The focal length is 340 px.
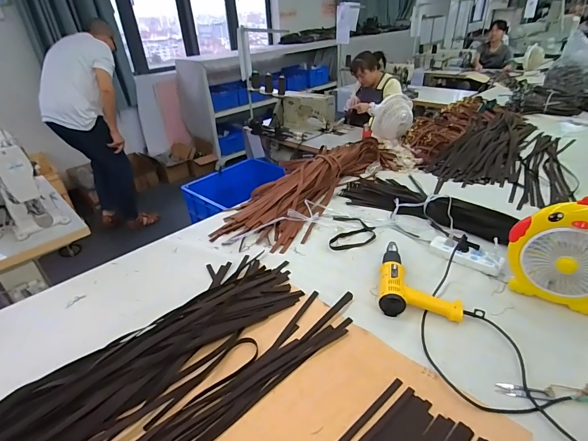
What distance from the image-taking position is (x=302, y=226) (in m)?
1.232

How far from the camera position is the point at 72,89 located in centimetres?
199.5

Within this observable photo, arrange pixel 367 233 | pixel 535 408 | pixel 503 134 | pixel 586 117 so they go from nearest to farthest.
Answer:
pixel 535 408 → pixel 367 233 → pixel 503 134 → pixel 586 117

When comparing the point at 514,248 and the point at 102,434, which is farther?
the point at 514,248

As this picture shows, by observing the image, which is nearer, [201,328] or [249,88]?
[201,328]

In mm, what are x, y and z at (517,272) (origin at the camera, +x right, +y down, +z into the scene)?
(579, 136, 879)

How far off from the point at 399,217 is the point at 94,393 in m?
1.036

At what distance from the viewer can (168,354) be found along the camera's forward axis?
30.50 inches

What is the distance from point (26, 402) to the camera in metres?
0.679

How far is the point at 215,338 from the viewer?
0.823 m

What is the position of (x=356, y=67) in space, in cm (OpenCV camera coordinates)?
(41.7, -103.0, 227.3)

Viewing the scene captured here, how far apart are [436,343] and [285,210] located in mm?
695

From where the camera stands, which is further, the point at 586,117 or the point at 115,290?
the point at 586,117

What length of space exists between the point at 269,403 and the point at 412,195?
0.914 metres

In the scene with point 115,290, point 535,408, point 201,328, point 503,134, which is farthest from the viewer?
point 503,134

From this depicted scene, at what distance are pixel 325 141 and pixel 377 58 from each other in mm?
759

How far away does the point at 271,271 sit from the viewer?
40.61 inches

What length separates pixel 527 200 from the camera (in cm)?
130.7

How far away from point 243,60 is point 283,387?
6.720ft

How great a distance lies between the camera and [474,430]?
632 millimetres

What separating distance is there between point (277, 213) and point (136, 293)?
540mm

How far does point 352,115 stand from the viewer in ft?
7.883

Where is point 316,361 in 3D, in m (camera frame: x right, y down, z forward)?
(0.052, 0.327, 0.785)
